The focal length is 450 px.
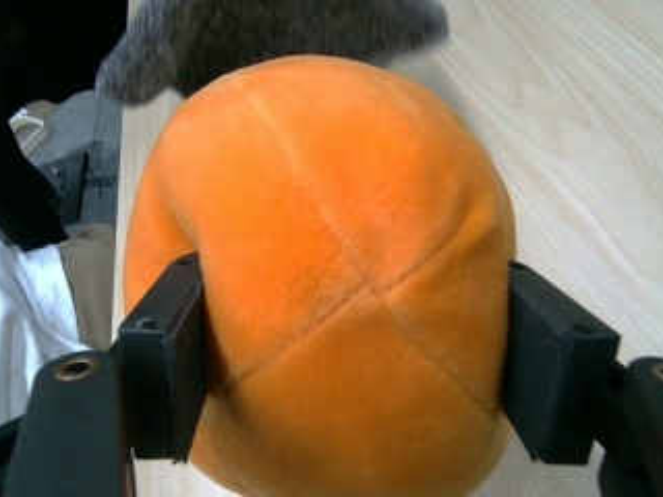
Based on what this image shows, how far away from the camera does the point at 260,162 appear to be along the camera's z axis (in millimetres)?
77

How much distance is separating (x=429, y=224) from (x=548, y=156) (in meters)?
0.182

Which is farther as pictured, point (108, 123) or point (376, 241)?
point (108, 123)

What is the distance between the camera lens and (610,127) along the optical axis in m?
0.234

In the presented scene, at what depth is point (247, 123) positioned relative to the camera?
80 mm

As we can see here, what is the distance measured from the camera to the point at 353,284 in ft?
0.240

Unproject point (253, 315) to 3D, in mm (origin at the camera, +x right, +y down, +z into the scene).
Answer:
(-13, 11, 74)

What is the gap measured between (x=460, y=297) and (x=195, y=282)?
4.7 centimetres

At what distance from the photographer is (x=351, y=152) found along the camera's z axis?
7.8 centimetres

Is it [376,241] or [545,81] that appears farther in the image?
[545,81]

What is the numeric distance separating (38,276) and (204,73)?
0.743 ft

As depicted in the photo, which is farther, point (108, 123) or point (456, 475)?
point (108, 123)

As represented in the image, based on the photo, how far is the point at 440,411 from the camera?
2.99 inches

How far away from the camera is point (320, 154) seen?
77mm

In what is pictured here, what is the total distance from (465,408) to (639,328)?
0.441ft

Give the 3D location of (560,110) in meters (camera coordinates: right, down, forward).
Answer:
(0.121, -0.073, 0.246)

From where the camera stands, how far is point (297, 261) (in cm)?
7.4

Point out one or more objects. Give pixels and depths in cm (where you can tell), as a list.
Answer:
- ball [328, 208]: 7.5 cm
- cloth [257, 32]
